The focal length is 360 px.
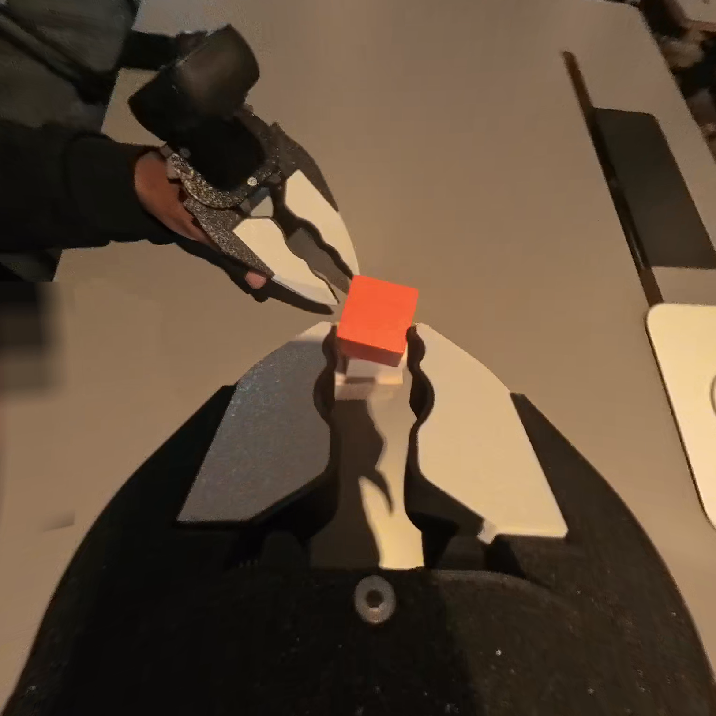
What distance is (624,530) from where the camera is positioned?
2.35 inches

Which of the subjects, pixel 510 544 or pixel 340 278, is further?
pixel 340 278

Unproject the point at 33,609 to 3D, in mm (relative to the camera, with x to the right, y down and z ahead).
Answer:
(-209, 162, 243)

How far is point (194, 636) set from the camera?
0.05 meters

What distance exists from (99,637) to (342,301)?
0.30 metres

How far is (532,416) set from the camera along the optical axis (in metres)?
0.08

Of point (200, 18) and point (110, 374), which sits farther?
point (200, 18)

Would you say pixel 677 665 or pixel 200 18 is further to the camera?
pixel 200 18

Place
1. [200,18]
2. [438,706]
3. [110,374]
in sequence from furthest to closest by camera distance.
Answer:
[200,18] > [110,374] > [438,706]

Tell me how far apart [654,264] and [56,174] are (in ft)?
1.91

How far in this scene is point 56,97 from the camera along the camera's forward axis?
1.70 meters

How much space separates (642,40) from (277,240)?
2.380 feet

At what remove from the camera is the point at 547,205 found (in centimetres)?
40.3

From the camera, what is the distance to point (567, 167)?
1.403 feet

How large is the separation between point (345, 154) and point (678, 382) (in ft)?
1.39

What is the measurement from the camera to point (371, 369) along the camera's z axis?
0.24 metres

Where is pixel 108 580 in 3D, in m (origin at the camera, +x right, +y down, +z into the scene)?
(-0.037, 0.033, 0.056)

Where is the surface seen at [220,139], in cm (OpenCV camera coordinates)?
(-9.0, -14.5, 23.5)

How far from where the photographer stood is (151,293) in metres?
0.32

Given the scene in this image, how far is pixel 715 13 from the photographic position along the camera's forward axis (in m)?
1.53

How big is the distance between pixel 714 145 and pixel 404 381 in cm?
328.8

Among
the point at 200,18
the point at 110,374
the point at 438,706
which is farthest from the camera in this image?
the point at 200,18

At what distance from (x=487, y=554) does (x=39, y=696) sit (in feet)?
0.21
